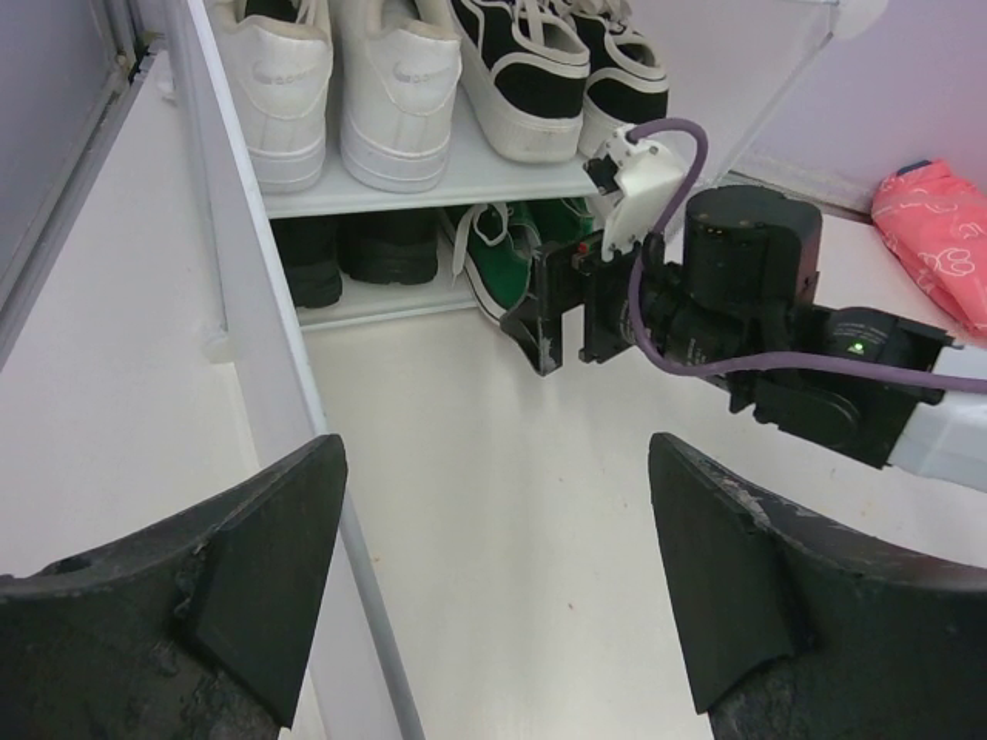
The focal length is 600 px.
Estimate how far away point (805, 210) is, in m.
0.320
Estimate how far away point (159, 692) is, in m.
0.069
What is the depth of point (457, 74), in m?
0.365
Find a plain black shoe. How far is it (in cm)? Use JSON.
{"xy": [306, 239], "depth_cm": 45.6}
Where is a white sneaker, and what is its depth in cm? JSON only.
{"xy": [403, 65], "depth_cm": 34.4}
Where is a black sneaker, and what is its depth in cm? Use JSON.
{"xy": [526, 62], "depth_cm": 43.1}
